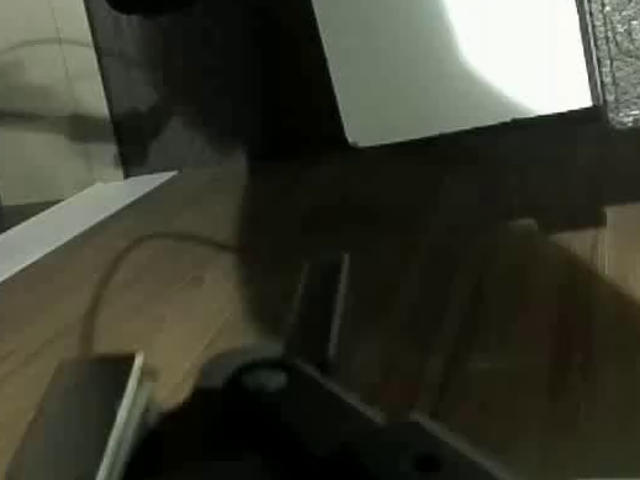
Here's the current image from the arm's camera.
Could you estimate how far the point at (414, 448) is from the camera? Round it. 4 inches or so.
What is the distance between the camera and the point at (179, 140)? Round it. The depth is 54 inches.
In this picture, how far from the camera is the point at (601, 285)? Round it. Close to 25 inches.
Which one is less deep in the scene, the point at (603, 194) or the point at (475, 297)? The point at (475, 297) is closest.
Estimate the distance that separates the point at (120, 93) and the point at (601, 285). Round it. Just about 36 inches.
